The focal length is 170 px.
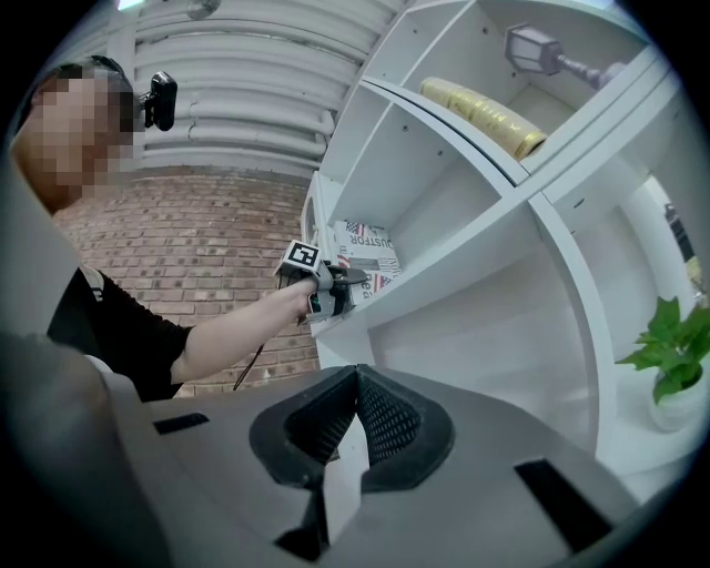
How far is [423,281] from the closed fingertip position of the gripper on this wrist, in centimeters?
18.3

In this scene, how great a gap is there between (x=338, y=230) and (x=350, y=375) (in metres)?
0.399

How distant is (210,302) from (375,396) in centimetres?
82.1

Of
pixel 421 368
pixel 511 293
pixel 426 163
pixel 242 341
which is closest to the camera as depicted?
pixel 242 341

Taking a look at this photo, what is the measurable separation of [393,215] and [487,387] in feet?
1.963

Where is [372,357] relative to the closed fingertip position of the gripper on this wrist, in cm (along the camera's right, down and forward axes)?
(7.7, 27.4, 58.4)

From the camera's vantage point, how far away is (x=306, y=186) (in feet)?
3.876

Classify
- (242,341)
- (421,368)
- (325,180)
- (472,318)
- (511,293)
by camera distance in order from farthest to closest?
(325,180) → (421,368) → (472,318) → (511,293) → (242,341)

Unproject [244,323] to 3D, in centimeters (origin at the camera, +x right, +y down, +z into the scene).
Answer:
(-18.9, 7.0, 25.1)

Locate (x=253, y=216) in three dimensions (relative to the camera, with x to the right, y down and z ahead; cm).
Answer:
(-60.2, -38.5, 86.2)

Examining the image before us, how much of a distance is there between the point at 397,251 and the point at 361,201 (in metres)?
0.216

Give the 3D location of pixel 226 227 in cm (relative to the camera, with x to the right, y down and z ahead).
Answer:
(-69.9, -29.5, 75.7)

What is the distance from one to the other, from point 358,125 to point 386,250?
1.563 feet

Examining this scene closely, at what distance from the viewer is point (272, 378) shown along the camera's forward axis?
0.595 meters

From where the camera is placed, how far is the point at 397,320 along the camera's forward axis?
2.144ft

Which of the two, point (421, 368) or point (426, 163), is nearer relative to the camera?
point (426, 163)

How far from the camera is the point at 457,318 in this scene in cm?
44.4

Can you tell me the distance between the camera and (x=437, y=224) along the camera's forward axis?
0.433 m

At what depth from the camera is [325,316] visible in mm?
308

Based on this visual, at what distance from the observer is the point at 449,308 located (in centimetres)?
46.6

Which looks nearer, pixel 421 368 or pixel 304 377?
pixel 304 377

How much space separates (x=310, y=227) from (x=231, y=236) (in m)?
0.442

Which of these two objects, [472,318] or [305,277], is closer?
[305,277]

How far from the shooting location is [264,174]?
41.07 inches

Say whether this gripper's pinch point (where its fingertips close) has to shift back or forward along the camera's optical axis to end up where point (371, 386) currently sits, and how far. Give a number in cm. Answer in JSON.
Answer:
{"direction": "back", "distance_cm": 2.1}

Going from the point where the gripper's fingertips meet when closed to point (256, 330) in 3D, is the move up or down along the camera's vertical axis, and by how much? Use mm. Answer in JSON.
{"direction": "down", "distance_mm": 29}

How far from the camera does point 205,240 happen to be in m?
0.676
